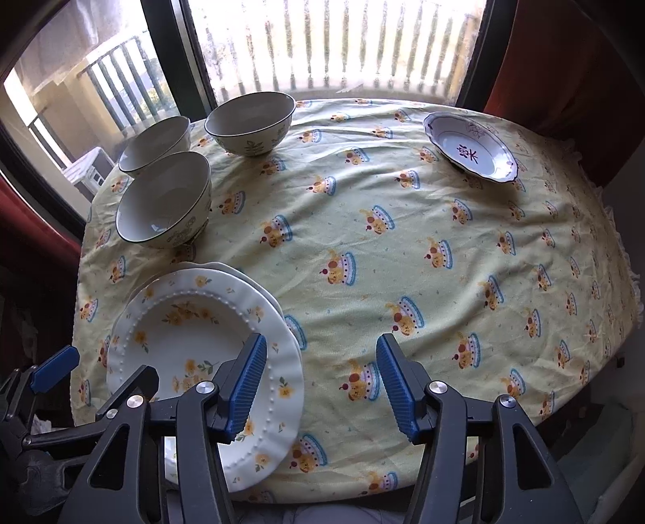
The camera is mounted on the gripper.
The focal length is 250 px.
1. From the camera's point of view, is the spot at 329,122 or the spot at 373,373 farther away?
the spot at 329,122
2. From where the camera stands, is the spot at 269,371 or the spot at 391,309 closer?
the spot at 269,371
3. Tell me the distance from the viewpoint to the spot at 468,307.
23 cm
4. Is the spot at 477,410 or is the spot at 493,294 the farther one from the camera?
the spot at 493,294
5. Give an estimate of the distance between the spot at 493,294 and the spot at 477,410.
23 cm
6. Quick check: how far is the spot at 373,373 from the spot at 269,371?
10 cm
